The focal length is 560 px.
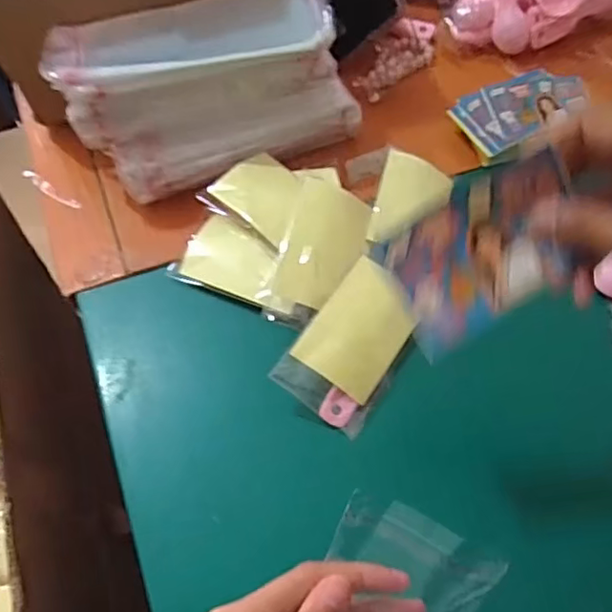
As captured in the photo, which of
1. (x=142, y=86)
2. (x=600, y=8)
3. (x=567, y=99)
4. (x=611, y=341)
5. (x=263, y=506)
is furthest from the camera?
(x=600, y=8)

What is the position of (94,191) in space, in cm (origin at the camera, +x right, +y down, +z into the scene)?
(-17.1, -8.7, 48.9)

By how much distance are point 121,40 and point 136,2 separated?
0.035 metres

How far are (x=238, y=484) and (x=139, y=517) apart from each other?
0.062 meters

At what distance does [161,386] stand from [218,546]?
11.8cm

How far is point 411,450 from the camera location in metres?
0.352

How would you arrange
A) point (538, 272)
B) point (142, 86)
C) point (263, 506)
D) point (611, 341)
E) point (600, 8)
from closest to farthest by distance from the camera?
1. point (538, 272)
2. point (263, 506)
3. point (611, 341)
4. point (142, 86)
5. point (600, 8)

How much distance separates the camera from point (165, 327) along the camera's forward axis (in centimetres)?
41.2

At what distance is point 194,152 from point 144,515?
0.271 m

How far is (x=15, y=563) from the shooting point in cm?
33.3

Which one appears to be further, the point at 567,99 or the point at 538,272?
the point at 567,99

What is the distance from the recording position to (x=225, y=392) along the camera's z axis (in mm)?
376

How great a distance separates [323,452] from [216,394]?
8.3 cm

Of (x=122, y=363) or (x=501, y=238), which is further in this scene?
(x=122, y=363)

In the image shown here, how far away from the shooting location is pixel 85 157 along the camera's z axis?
0.508 meters

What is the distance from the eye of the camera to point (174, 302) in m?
0.422

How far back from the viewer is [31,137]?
519 mm

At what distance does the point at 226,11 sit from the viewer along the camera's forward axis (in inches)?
17.99

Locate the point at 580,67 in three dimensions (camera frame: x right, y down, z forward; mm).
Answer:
(265, -222, 566)

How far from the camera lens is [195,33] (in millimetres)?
447

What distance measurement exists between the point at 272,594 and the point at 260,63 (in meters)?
0.366

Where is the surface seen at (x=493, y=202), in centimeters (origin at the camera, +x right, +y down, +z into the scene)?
(8.7, -4.5, 26.6)

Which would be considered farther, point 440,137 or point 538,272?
point 440,137
